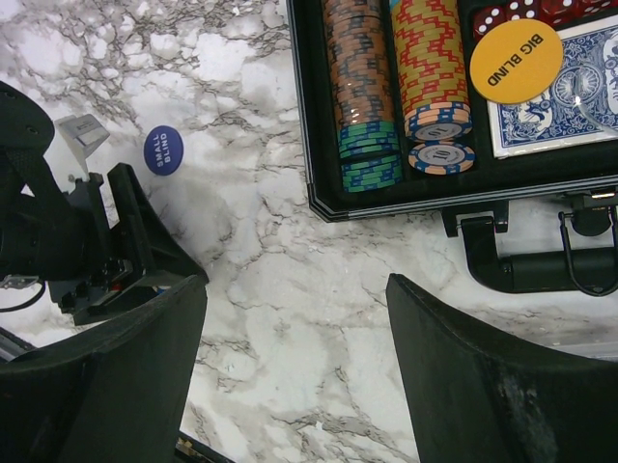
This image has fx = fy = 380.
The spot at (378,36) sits 0.240 m from the camera.
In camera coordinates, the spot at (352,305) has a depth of 0.296 m.
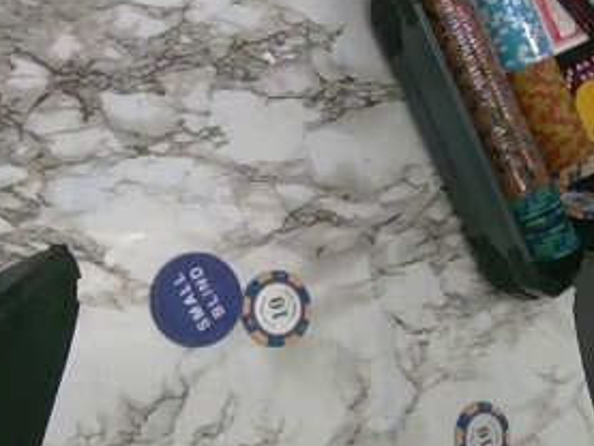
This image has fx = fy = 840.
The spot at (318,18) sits 0.493 m from the camera.
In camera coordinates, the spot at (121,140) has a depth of 0.430 m.
